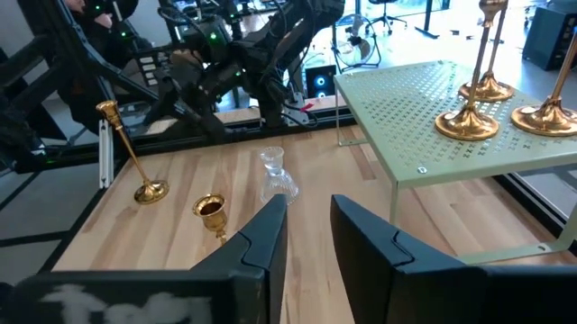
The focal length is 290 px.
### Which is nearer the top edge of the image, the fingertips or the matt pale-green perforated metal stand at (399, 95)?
the matt pale-green perforated metal stand at (399, 95)

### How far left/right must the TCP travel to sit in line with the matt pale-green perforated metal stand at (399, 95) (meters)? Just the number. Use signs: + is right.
0.162

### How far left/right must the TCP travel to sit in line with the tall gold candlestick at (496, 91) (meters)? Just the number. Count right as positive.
0.272

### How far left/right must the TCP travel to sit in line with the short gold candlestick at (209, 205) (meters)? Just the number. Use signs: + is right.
-0.088

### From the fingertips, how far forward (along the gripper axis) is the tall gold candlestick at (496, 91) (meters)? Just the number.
0.305

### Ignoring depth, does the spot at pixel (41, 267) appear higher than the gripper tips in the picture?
no

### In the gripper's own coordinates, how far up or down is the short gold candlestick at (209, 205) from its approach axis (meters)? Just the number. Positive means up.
-0.091

